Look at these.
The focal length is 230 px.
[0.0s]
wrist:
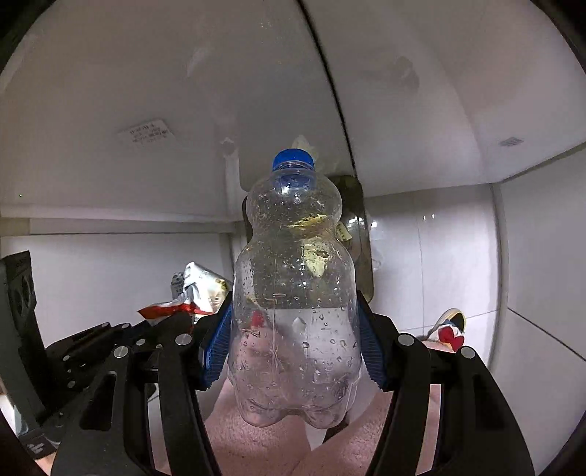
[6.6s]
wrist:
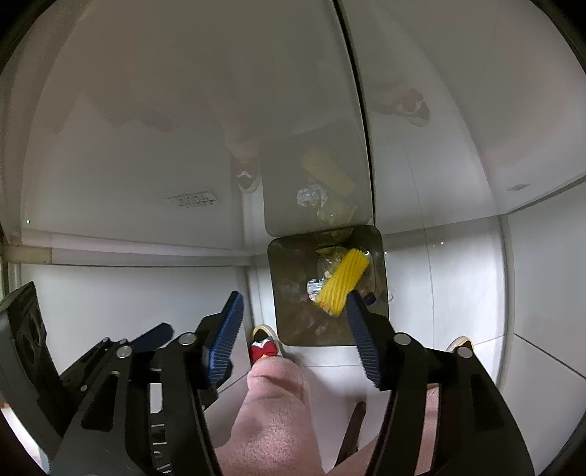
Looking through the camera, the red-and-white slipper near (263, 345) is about 0.721 metres away.
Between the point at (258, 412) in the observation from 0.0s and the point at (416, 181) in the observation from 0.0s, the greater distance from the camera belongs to the point at (416, 181) in the observation from 0.0s.
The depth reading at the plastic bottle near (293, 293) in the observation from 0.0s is 0.088 metres.
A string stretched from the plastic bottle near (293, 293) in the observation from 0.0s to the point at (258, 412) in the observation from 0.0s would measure 0.056 metres.
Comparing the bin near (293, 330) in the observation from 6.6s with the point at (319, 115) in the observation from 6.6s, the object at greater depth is the bin near (293, 330) in the observation from 6.6s.
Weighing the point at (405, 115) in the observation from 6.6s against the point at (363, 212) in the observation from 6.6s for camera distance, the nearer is the point at (405, 115) in the observation from 6.6s.
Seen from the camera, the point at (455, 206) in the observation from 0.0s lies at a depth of 0.548 metres.
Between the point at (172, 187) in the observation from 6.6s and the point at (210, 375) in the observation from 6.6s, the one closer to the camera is the point at (210, 375) in the observation from 6.6s.
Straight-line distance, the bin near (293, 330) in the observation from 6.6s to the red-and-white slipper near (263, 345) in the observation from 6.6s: 0.411 metres.
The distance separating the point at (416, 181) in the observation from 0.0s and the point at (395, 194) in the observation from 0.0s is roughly 0.199 metres.
